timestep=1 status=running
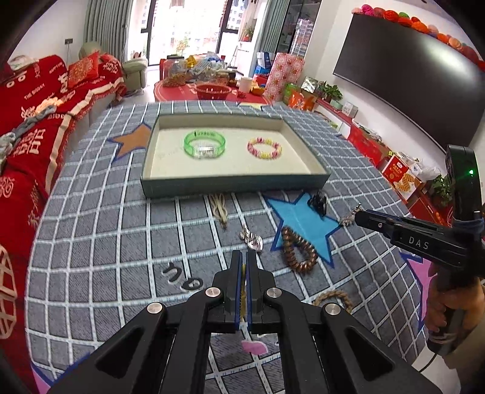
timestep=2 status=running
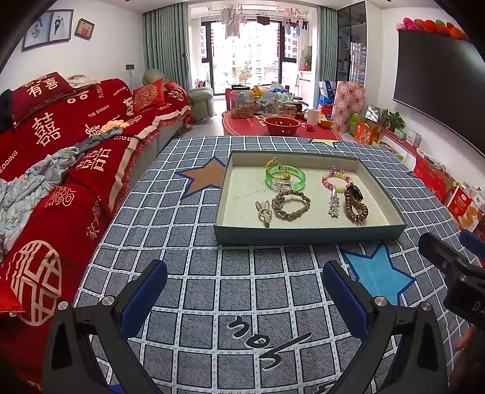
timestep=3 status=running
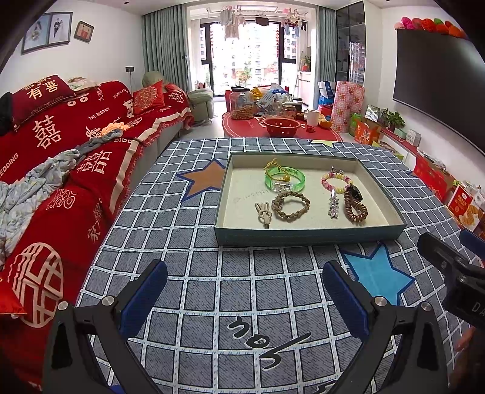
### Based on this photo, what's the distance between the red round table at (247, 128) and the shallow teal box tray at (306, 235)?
892 mm.

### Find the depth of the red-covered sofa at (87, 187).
623 mm.

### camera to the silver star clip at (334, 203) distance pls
282 mm.

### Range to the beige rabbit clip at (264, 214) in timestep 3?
273 mm.

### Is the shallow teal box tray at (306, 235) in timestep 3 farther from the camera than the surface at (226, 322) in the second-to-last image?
Yes.

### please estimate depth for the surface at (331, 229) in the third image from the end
255 mm.

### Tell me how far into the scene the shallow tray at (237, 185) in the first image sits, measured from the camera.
251 mm.

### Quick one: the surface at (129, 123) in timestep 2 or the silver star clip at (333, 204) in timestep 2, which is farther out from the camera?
The surface at (129, 123) in timestep 2.

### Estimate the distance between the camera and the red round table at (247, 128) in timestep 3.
974 mm.

